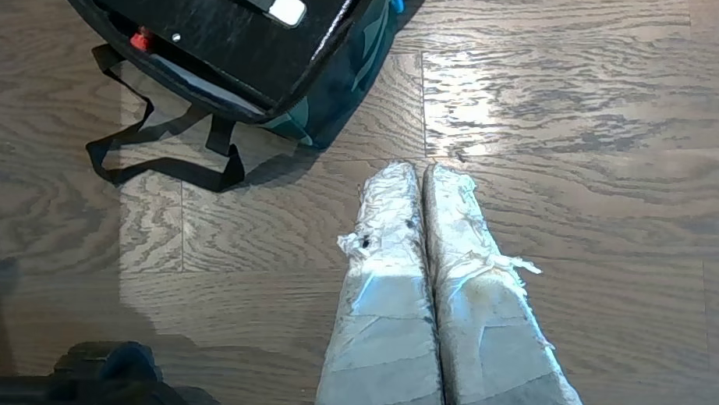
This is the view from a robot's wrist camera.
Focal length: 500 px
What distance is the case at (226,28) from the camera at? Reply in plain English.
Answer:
Roughly 49.0 centimetres from the viewpoint.
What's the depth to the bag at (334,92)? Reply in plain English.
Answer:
About 53.7 centimetres from the camera.
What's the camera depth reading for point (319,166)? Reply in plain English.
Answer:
The camera is 62.0 centimetres from point (319,166).
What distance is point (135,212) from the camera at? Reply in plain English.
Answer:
The depth is 63.8 centimetres.
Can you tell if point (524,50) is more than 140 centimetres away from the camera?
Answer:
nope
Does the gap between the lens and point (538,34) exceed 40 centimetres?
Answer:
yep
